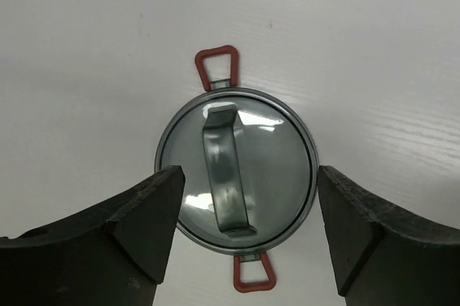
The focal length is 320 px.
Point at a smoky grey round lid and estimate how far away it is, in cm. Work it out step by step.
Position in the image: (244, 150)
Endpoints: (209, 92), (270, 247)
Size in pixels = √((270 - 209)² + (247 - 92)²) = 167 px
Real size ≈ 14.3 cm
Depth = focal length · real size / size in pixels = 320 · 14.3 / 167 = 27.4 cm
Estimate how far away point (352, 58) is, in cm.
26.7
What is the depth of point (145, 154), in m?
0.292
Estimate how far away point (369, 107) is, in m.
0.267
